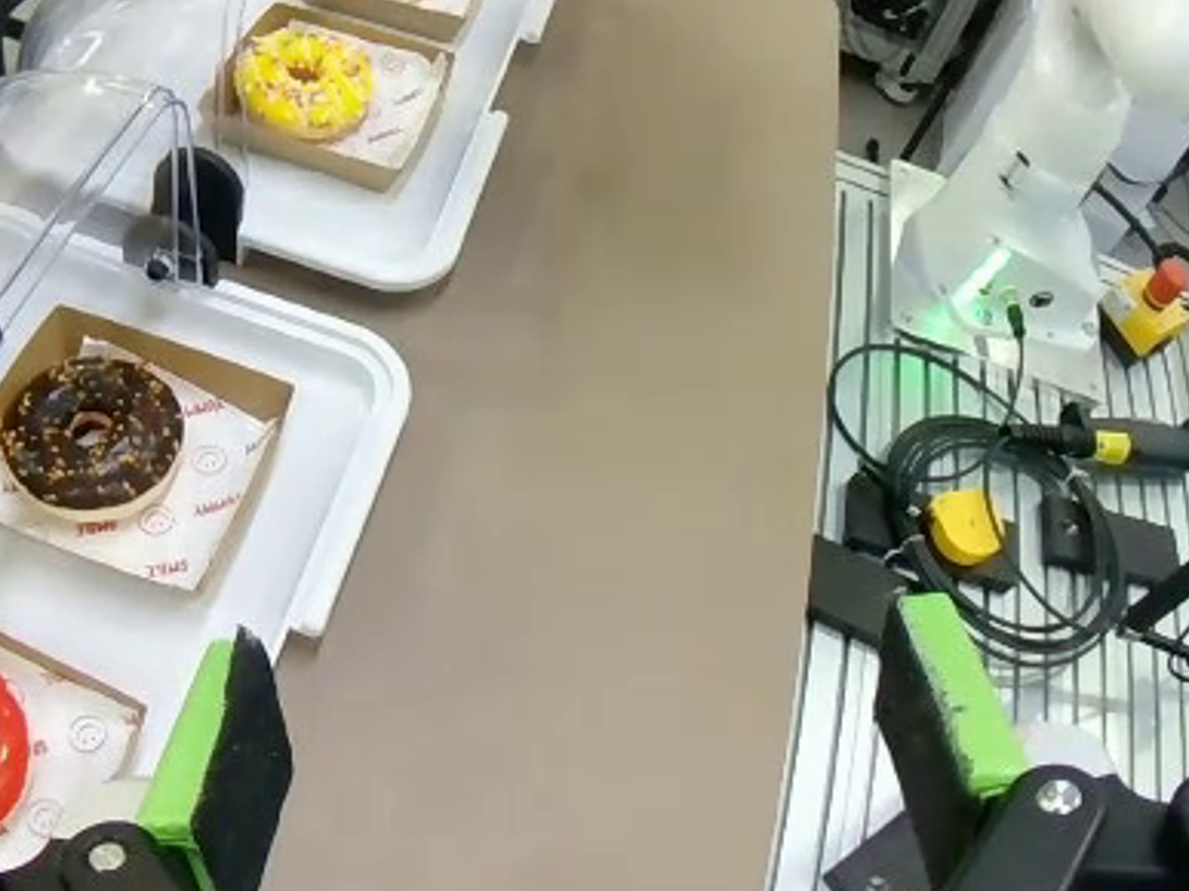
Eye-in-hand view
Q1. How broad is the yellow donut located at [302, 78]?
A1. 3.8 in

Q2. What's the depth to the yellow donut located at [302, 78]?
A2. 29.0 in

Q3. The chocolate donut located at [90, 434] and the yellow donut located at [302, 78]: distance?
A3. 12.0 in

